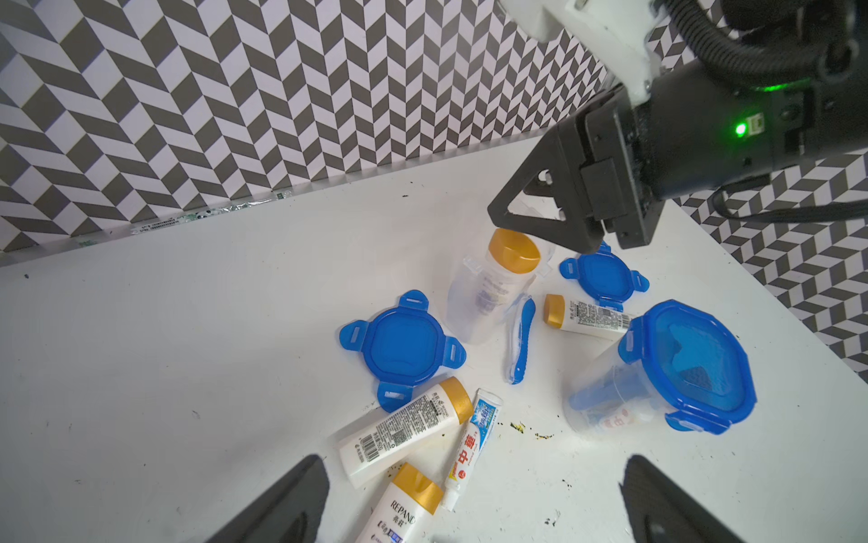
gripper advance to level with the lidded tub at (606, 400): 0.131 meters
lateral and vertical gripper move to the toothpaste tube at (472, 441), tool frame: right: 0.011 meters, down: 0.158 meters
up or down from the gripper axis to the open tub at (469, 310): down
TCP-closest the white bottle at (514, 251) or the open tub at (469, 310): the white bottle
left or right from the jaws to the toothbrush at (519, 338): right
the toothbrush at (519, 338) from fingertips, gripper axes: right: 0.067 meters, down: 0.115 meters, forward: 0.226 meters
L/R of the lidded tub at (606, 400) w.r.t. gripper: right
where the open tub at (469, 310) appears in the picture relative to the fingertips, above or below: above
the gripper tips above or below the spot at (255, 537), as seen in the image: above
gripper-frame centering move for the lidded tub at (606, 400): right: 0.125 meters, down: 0.107 meters
